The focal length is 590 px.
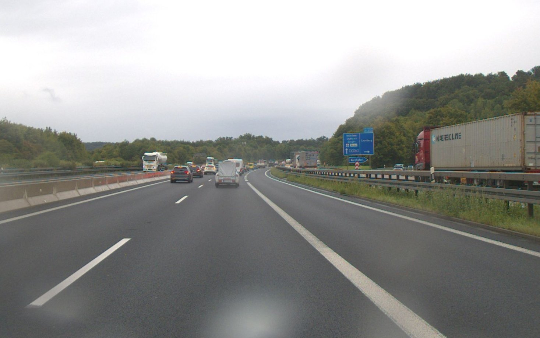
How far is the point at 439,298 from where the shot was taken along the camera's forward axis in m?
7.07

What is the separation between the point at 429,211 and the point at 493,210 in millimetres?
3943

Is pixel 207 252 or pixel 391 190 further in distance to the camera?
pixel 391 190

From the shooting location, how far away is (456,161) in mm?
35841

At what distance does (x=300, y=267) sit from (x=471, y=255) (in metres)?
3.45

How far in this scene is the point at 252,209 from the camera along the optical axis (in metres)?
20.7

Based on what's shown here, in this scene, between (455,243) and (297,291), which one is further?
(455,243)

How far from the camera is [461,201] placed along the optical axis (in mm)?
19059

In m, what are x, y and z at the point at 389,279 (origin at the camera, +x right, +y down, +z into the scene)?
(1.64, 1.44, 8.27)

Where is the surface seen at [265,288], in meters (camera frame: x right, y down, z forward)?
(-0.06, 1.42, 7.41)

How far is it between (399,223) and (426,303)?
9.92 metres

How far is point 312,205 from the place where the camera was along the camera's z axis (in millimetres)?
24314

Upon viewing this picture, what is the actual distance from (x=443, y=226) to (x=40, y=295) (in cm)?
1142

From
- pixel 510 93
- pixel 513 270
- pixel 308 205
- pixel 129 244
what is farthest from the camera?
pixel 510 93

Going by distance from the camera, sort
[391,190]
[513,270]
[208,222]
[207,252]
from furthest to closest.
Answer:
1. [391,190]
2. [208,222]
3. [207,252]
4. [513,270]

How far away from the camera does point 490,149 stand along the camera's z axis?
3162 cm

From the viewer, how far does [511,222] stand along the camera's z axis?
15115mm

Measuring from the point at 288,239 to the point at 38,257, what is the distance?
523cm

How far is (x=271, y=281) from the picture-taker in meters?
7.97

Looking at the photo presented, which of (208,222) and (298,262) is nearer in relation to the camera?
(298,262)

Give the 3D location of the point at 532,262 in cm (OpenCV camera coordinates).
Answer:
(432, 147, 999)

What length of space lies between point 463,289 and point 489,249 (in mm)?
4219

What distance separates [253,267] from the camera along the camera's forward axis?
9.05 metres
